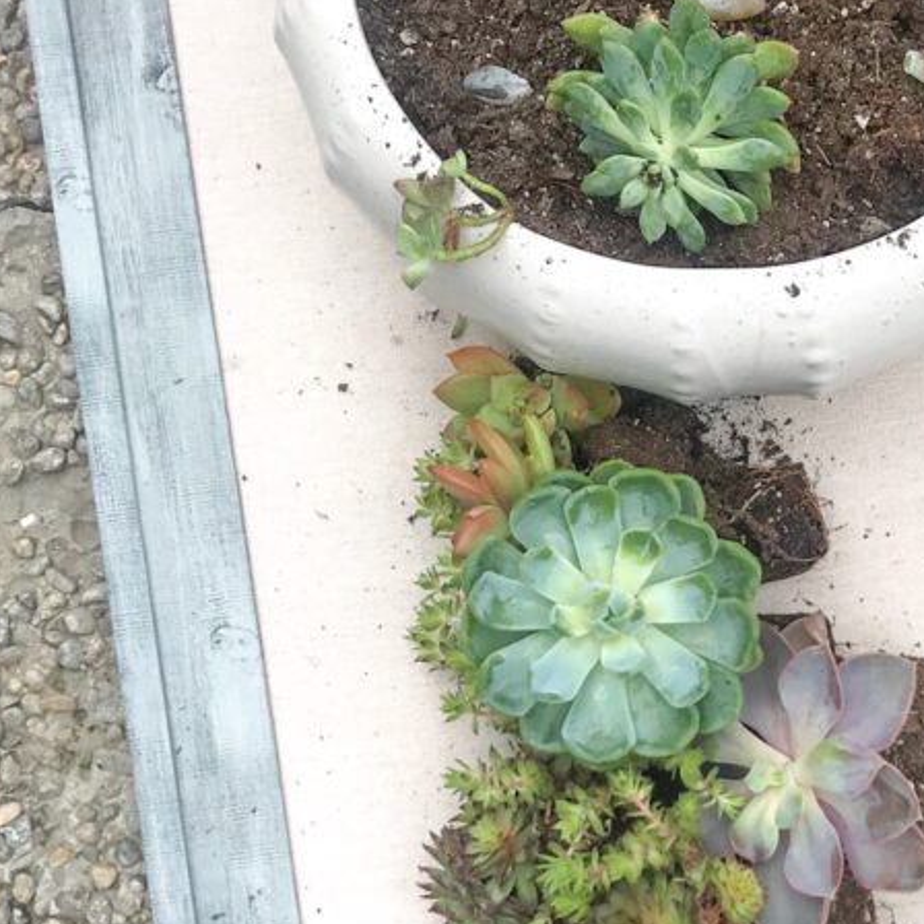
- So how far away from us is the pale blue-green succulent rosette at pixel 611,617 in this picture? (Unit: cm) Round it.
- That's 71 cm.
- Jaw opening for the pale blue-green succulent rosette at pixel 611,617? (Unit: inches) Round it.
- Best guess: 3 in.
